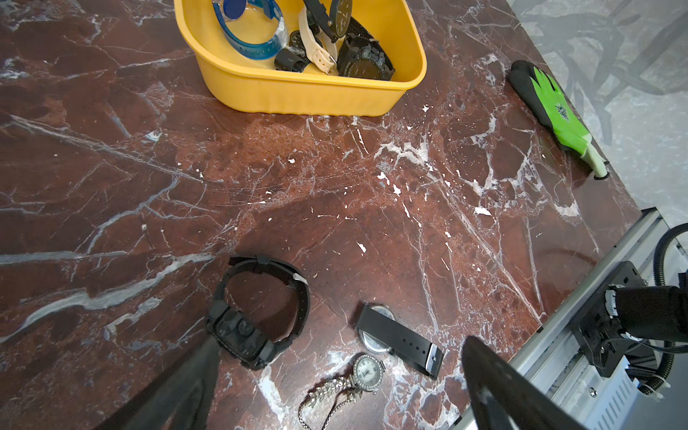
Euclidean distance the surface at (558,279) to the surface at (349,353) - 12.8 inches.
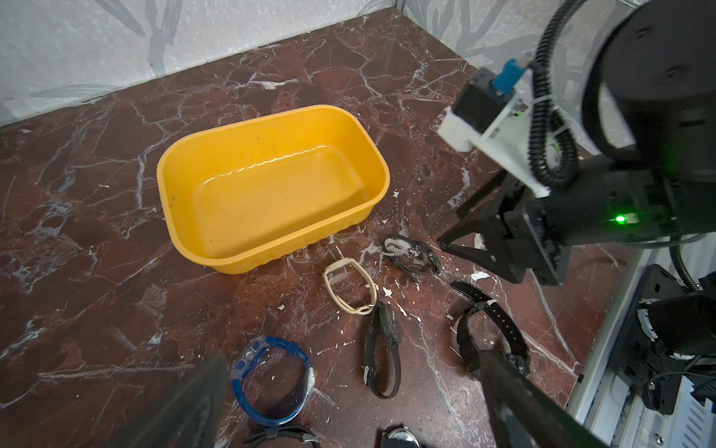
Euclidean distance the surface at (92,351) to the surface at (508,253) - 15.2 inches.
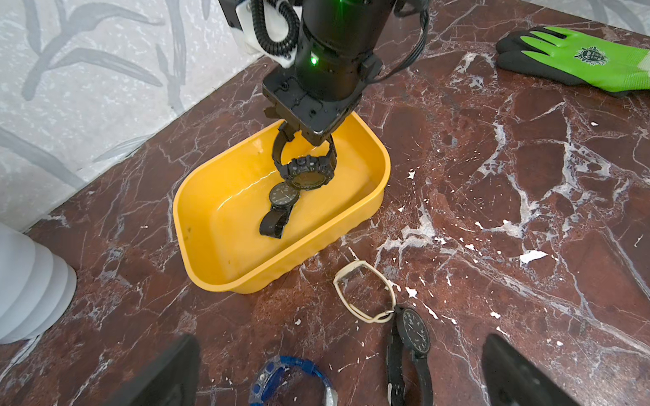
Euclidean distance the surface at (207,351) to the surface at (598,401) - 14.6 inches.
